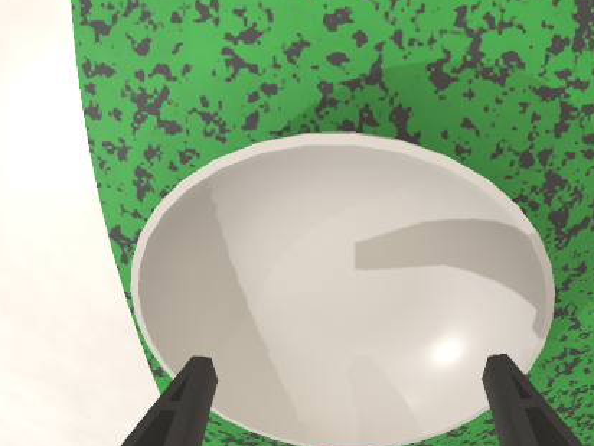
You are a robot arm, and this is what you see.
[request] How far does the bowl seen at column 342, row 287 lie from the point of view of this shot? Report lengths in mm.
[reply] 183 millimeters
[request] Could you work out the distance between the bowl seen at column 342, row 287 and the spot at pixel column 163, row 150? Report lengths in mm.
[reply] 89 millimeters
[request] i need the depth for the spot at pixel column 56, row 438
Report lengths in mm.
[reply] 321 millimeters
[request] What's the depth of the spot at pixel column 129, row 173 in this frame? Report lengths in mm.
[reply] 174 millimeters
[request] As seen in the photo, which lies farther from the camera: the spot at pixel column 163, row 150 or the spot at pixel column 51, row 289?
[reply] the spot at pixel column 51, row 289
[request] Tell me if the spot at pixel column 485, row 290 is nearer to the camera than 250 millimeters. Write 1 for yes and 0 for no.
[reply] 1
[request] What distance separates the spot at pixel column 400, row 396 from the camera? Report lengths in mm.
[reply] 193 millimeters
